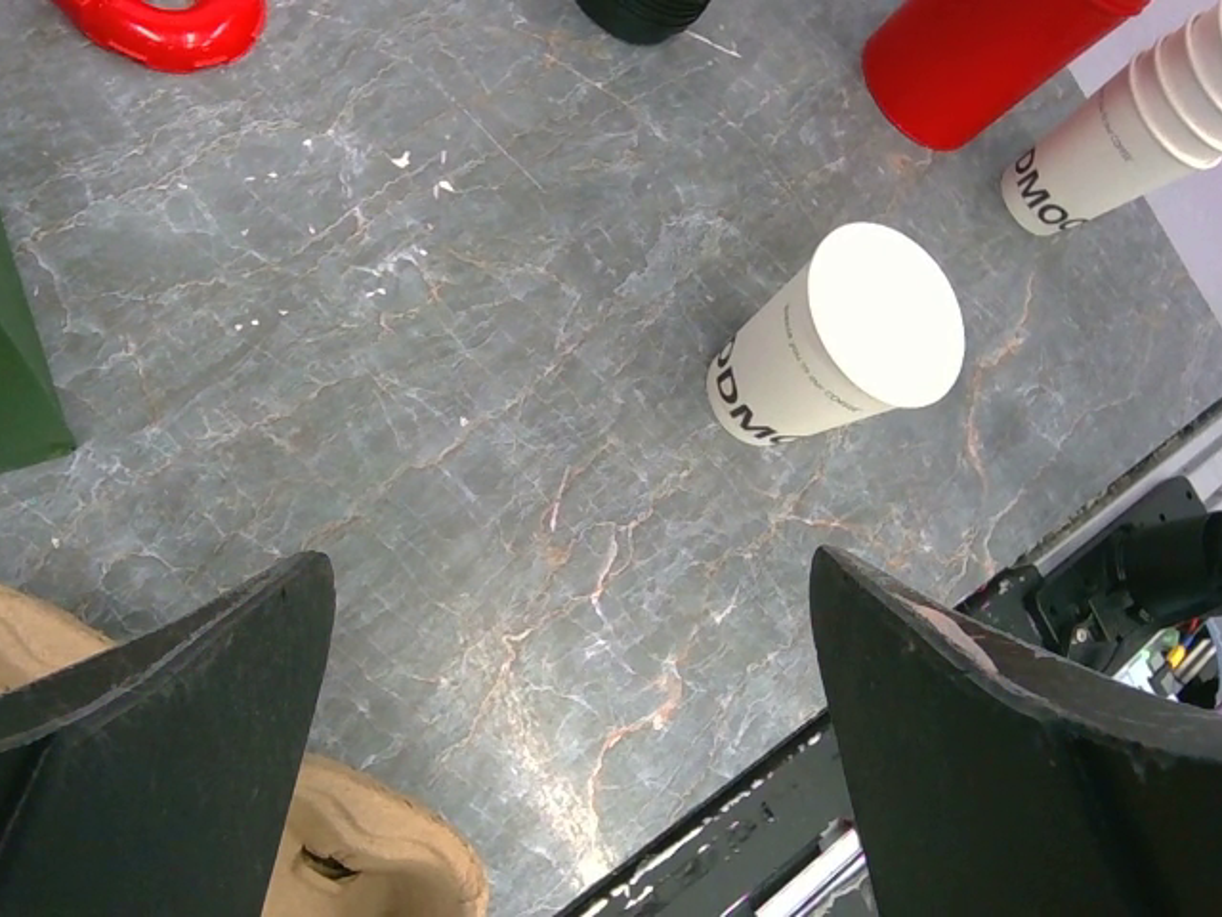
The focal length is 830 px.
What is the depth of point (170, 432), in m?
0.344
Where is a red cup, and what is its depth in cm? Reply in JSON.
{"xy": [961, 56], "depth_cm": 52.8}
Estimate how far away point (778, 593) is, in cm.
43.9
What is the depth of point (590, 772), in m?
0.374
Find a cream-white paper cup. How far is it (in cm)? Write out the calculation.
Location: (848, 348)
Opposite edges: (810, 261), (852, 420)
Span in the image = sqrt((852 - 810)^2 + (420 - 261)^2) = 164 px
Actual span: about 7.5 cm
Distance from the camera = focal length * actual span / span in the image = 830 * 7.5 / 164 = 38.0 cm
